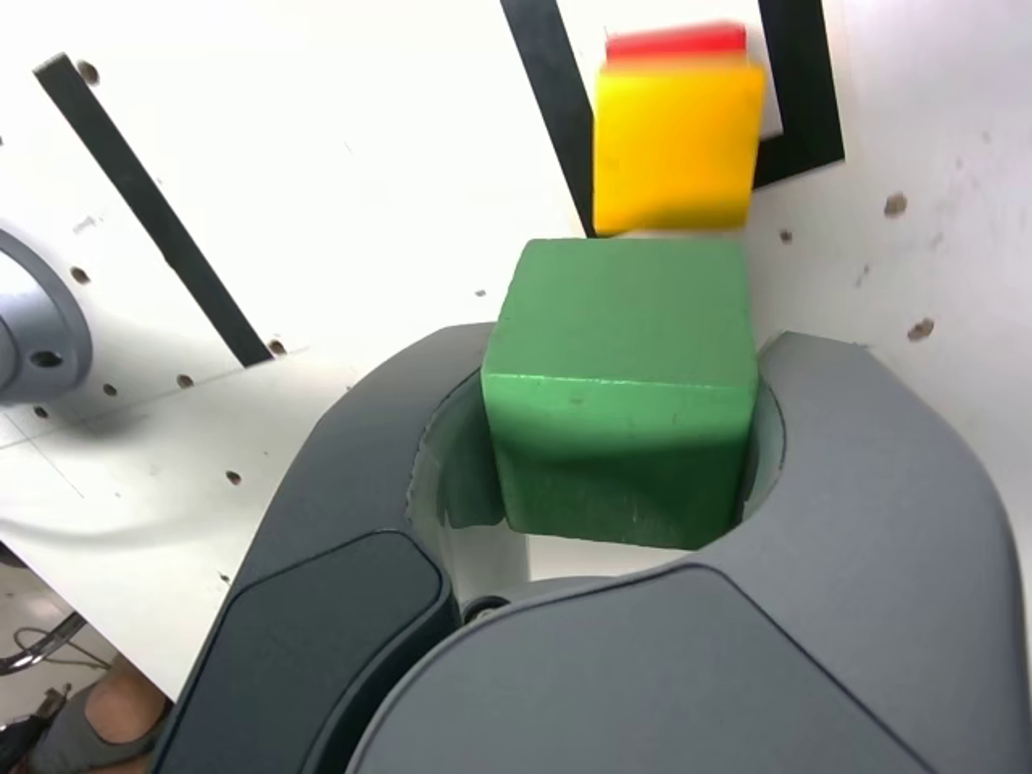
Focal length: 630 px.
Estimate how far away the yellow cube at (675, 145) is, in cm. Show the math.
Actual size ≈ 4.0 cm
Edge pixels: (595, 145), (757, 145)
Size in the image = 757 − 595 = 162 px
Distance from the camera = focal length × actual size ÷ size in the image = 630 × 4.0 ÷ 162 = 15.6 cm
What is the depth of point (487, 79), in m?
0.231
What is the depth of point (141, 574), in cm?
44.3
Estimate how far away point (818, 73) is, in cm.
21.2
